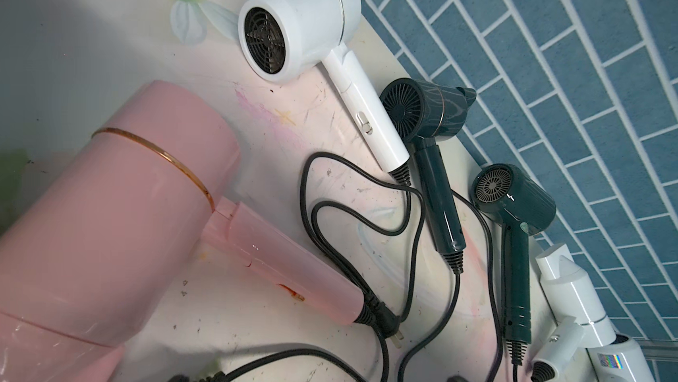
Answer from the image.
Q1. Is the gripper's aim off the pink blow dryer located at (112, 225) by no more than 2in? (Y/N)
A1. N.

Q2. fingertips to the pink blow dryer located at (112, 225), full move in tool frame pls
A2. 3.6in to the left, then 1.4in up, then 1.7in forward.

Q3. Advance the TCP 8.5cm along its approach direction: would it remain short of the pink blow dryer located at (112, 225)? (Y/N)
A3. N.

